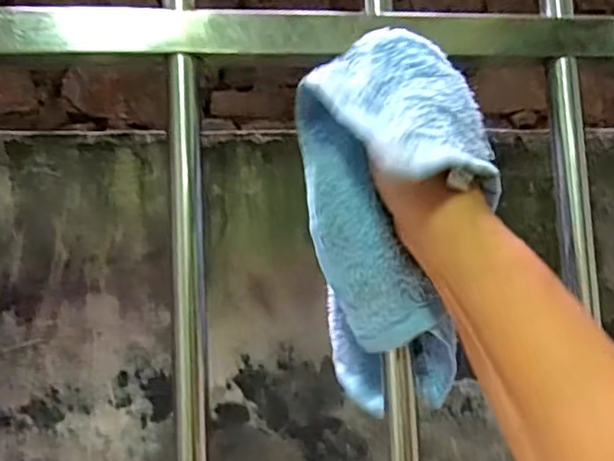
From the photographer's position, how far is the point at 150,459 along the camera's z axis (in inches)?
32.90

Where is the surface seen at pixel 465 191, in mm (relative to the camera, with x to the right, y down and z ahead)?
(69, -17, 264)

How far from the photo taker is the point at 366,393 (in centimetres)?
34.2

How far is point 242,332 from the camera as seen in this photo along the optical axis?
88.4 centimetres

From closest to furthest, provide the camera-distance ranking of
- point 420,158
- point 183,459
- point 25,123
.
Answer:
point 420,158 → point 183,459 → point 25,123

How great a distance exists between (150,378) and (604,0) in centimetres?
183.4

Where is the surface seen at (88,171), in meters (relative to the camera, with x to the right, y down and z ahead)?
(-0.322, -0.087, 0.887)

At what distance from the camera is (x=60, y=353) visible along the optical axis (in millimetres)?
845

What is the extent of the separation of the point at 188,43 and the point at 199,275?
122 mm

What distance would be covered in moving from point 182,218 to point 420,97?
0.438 ft

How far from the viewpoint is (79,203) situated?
88.0 centimetres

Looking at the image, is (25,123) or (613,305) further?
(25,123)

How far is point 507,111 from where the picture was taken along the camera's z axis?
1.922 meters

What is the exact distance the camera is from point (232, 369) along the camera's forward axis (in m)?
0.875

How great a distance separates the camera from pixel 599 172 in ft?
3.227

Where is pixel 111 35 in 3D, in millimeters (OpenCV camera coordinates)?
(-101, -100, 310)

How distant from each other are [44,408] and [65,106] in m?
1.188

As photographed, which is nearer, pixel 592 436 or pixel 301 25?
pixel 592 436

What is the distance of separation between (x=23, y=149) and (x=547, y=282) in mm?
813

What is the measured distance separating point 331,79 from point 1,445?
2.514 ft

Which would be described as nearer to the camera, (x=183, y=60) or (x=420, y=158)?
(x=420, y=158)

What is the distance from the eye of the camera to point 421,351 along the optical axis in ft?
1.073

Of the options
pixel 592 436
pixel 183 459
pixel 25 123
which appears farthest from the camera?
pixel 25 123
